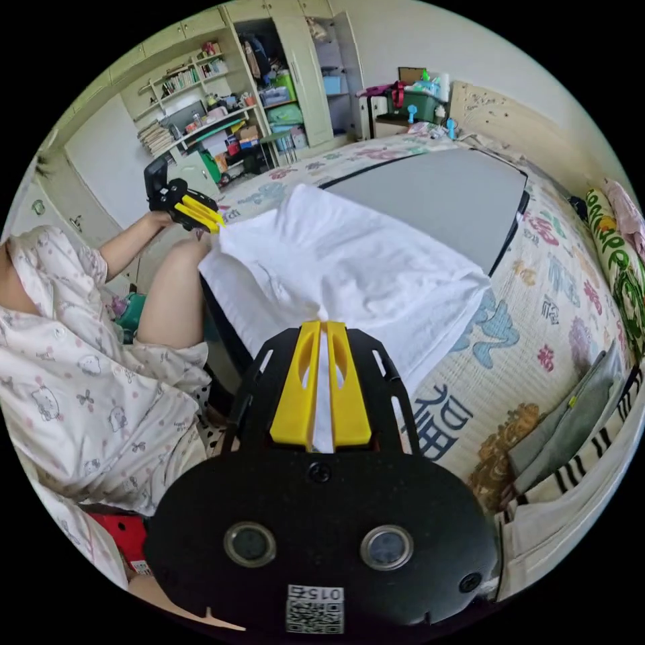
| the spot at x=365, y=218 vs the spot at x=263, y=179 nearer | spot at x=365, y=218 |
| the spot at x=406, y=209 depth (m) | 0.508 |
| estimated depth of the spot at x=462, y=185 (m) | 0.565 |
| the spot at x=323, y=269 camera range (m) | 0.423 |
| farther of the spot at x=422, y=436 and the spot at x=375, y=179 | spot at x=375, y=179 |
| distance between the spot at x=375, y=179 and the spot at x=462, y=185 (m) | 0.424 |
